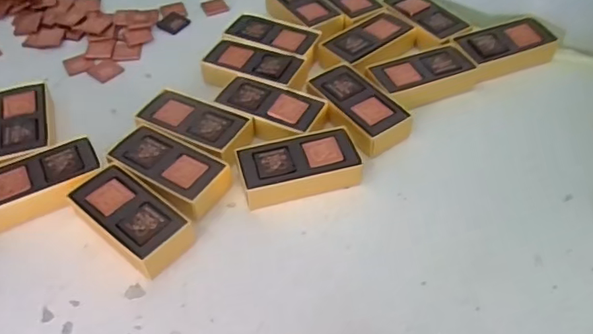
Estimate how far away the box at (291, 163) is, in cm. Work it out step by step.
Opposite edges: (242, 182), (360, 155)
Actual size: about 11.8 cm
Size in the image = sqrt((360 - 242)^2 + (182 - 155)^2) = 121 px
Focal length: about 530 px
Depth = focal length * actual size / size in the image = 530 * 11.8 / 121 = 51.7 cm
